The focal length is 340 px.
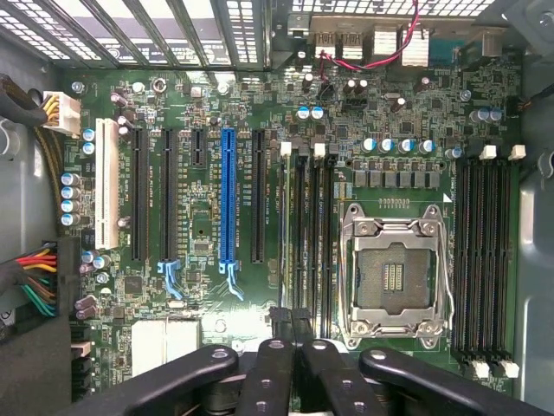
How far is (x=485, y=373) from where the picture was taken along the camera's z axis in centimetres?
22.7

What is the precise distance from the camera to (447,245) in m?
0.242

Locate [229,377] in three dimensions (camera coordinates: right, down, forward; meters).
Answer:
(-0.013, 0.047, 0.096)

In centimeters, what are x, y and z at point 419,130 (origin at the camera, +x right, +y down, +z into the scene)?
(10.1, -5.8, 24.0)

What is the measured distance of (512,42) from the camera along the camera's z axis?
0.228 m

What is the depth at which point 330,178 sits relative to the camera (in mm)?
237

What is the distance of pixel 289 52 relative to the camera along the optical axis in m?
0.235

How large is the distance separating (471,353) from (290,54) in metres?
0.244

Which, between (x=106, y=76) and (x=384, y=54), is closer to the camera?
(x=384, y=54)

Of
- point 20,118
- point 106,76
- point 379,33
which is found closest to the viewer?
point 20,118

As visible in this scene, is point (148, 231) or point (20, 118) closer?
point (20, 118)

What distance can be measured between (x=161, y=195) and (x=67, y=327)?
0.334 ft

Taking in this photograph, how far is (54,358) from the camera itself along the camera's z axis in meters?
0.199

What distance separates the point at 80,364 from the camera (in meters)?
0.232

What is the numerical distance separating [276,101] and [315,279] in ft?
0.417

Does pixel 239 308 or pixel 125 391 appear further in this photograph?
pixel 239 308

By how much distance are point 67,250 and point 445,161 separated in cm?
26.5

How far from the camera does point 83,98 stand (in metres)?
0.235

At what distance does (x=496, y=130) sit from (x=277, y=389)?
0.246m

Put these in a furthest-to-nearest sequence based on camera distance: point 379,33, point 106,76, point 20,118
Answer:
point 106,76 > point 379,33 > point 20,118

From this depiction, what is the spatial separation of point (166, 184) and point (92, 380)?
14.9 centimetres

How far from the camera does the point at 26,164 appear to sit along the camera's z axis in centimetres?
21.1

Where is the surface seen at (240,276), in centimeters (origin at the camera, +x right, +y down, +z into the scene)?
(-2.5, 4.6, 24.0)
